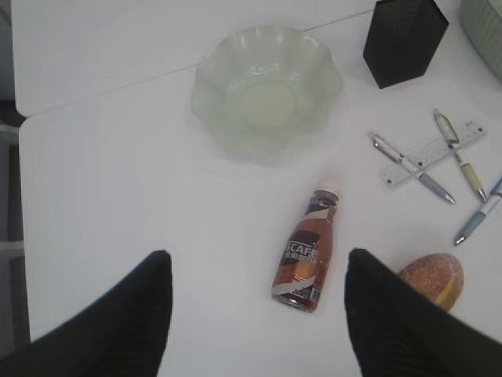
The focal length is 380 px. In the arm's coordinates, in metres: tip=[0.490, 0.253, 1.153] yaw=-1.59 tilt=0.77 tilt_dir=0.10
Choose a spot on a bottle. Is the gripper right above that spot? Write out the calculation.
Bottle: pixel (296, 287)
Where the gripper would land: (290, 323)
Offset right in the image ≈ 0.009 m
Offset up in the image ≈ 0.036 m
Image right, in the arm's axes = (cos(yaw), sin(yaw)) = (cos(-1.59), sin(-1.59)) = (-0.019, -1.000)
Image up, in the arm's axes = (-sin(yaw), cos(yaw)) = (1.000, -0.019)
Move = offset right × image right + offset up × image up = 0.009 × (-0.019, -1.000) + 0.036 × (1.000, -0.019) = (0.036, -0.010) m
New position = tip + move = (0.490, 0.253) + (0.036, -0.010) = (0.526, 0.243) m
Distance to move = √(0.036² + (-0.010)²) = 0.037 m
Lined up (within 0.02 m)? 0.037 ≥ 0.02, so no
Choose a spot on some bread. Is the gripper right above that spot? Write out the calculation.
Bread: pixel (436, 275)
Where the gripper would land: (290, 323)
Offset right in the image ≈ 0.161 m
Offset up in the image ≈ 0.049 m
Image right, in the arm's axes = (cos(yaw), sin(yaw)) = (cos(-1.59), sin(-1.59)) = (-0.019, -1.000)
Image up, in the arm's axes = (-sin(yaw), cos(yaw)) = (1.000, -0.019)
Move = offset right × image right + offset up × image up = 0.161 × (-0.019, -1.000) + 0.049 × (1.000, -0.019) = (0.046, -0.162) m
New position = tip + move = (0.490, 0.253) + (0.046, -0.162) = (0.536, 0.091) m
Distance to move = √(0.046² + (-0.162)²) = 0.168 m
Lined up (within 0.02 m)? 0.168 ≥ 0.02, so no
